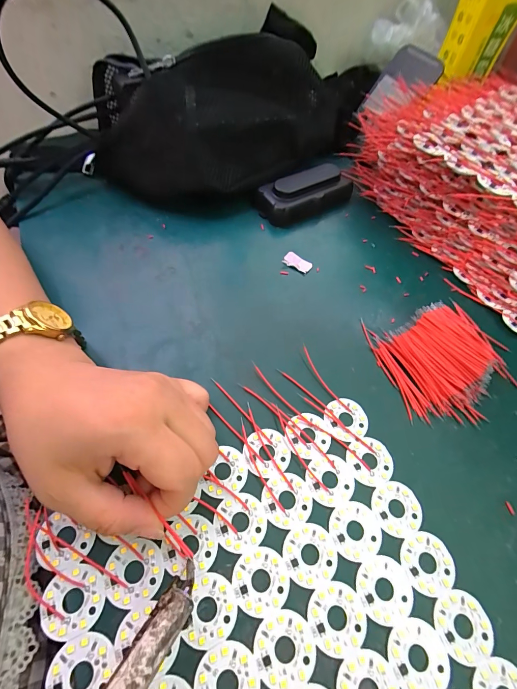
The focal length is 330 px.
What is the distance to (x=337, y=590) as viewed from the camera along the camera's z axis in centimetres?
18.0

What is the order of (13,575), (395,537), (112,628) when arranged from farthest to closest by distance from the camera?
(13,575), (395,537), (112,628)

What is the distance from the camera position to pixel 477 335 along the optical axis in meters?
0.274

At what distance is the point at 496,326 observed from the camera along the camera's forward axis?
0.958 feet

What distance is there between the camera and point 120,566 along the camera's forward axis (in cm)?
17.9

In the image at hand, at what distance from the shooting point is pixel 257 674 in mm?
160

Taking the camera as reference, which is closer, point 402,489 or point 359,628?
point 359,628

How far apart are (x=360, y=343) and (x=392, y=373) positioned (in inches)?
1.36

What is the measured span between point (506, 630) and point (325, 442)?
0.133 meters

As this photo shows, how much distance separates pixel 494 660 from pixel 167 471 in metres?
0.196

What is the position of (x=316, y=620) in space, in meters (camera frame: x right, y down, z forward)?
(0.030, 0.145, 0.173)

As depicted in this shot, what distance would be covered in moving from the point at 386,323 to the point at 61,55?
42.9cm

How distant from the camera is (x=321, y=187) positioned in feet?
1.130

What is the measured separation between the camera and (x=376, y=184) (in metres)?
0.362

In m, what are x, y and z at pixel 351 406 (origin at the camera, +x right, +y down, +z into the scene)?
(0.068, 0.045, 0.239)

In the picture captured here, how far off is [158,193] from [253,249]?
0.384ft

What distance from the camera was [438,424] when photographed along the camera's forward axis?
0.779 ft

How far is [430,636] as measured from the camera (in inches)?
6.82

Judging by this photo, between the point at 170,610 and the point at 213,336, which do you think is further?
the point at 213,336

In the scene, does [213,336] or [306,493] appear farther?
[213,336]

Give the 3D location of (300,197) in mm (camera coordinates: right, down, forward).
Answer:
(43, -150, 336)

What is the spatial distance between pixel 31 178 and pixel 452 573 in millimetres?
491

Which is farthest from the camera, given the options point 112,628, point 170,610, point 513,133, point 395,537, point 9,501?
point 513,133
